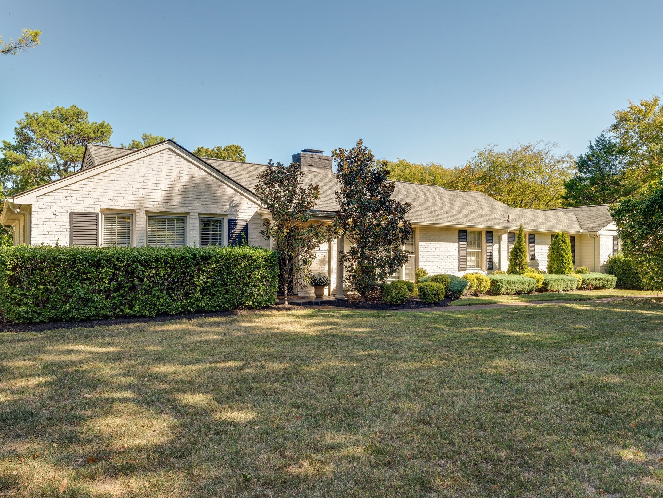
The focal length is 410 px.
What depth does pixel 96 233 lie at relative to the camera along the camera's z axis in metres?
10.6

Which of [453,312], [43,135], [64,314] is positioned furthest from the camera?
[43,135]

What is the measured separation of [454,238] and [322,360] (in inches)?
535

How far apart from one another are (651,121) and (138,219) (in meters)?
42.7

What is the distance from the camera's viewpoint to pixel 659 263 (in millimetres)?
12719

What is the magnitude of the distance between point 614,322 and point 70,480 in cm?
1112

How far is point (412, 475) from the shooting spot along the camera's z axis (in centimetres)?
298

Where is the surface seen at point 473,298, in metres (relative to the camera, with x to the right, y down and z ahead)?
(5.20, 1.79, 15.03)

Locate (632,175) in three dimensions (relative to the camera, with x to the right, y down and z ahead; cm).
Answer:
(2776, -677, 3798)

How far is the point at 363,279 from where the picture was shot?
12544 mm

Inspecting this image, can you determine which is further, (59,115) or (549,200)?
(549,200)

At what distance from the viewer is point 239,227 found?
12281 mm

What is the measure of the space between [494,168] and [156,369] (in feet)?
131

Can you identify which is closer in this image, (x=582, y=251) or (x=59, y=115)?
(x=582, y=251)

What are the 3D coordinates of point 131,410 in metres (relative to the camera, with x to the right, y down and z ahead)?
(-2.04, 1.64, 4.14)

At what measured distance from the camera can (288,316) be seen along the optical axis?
10.3 metres

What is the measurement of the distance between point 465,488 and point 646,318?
10.4 metres

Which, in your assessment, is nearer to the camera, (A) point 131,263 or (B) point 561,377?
(B) point 561,377

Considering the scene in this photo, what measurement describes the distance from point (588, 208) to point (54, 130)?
39.7 meters

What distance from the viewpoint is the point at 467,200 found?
22.2m

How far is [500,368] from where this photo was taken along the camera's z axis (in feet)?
19.0

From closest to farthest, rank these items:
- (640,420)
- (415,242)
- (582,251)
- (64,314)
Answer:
(640,420), (64,314), (415,242), (582,251)

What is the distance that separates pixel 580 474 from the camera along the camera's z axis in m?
3.01
